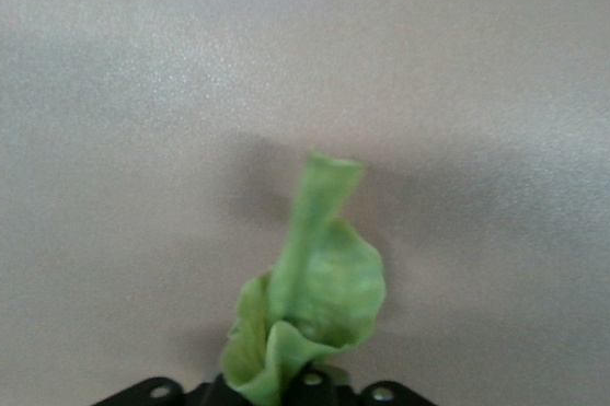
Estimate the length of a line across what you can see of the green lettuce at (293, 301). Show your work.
Real span: about 4.0 cm
Edge pixels: (251, 281), (365, 337)
Apparent span = sqrt((365 - 251)^2 + (337 - 281)^2) = 127 px
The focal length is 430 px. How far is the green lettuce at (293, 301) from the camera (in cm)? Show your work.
Depth = focal length * real span / apparent span = 430 * 4.0 / 127 = 13.5 cm
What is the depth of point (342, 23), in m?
0.139
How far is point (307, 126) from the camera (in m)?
0.144
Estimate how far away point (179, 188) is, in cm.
14.9
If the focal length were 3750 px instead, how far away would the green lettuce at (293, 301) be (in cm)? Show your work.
Depth = focal length * real span / apparent span = 3750 * 4.0 / 127 = 118.1 cm
